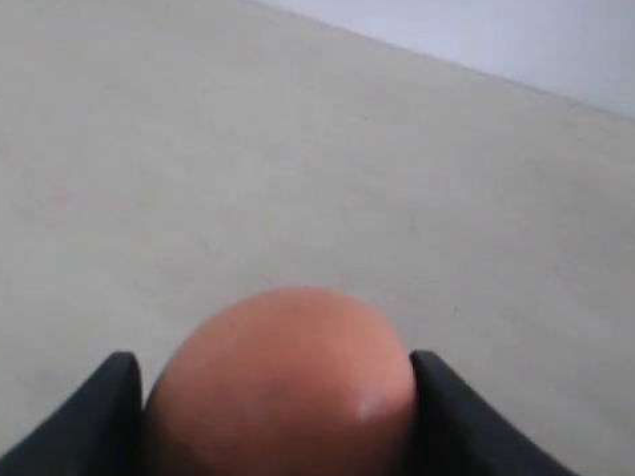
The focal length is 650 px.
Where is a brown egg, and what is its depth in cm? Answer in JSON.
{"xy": [277, 418], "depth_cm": 9.0}
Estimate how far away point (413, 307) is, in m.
0.32
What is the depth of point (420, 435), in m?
0.10
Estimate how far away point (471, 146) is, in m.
0.44
